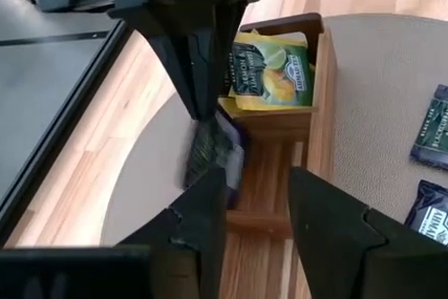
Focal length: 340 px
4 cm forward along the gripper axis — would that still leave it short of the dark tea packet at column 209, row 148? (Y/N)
Y
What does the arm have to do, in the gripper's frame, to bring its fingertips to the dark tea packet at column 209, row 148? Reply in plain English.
It's 2.2 cm left, 3.2 cm down and 10.0 cm forward in the gripper's frame.
